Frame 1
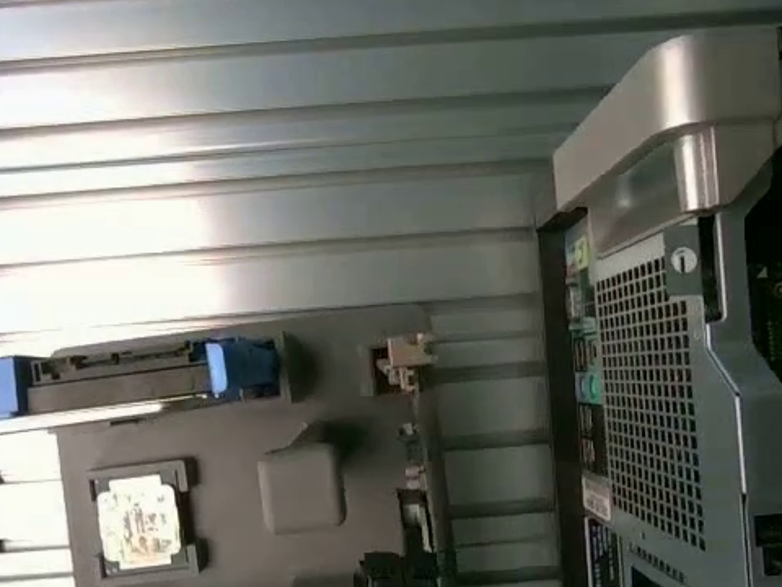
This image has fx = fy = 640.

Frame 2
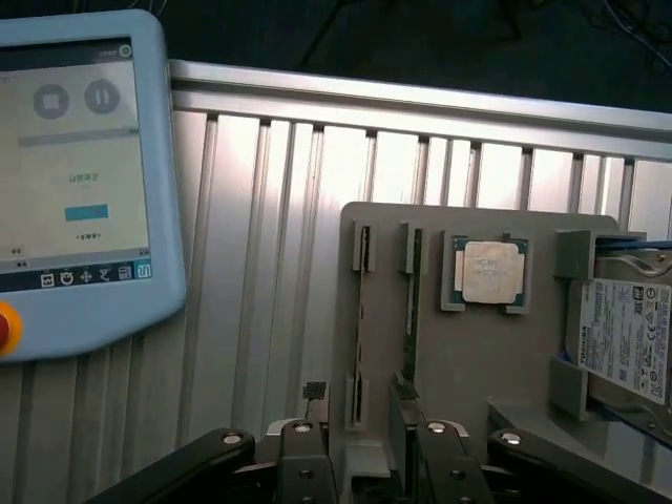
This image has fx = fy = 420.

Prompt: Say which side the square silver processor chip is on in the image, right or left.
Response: right

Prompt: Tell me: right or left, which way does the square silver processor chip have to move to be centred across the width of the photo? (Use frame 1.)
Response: right

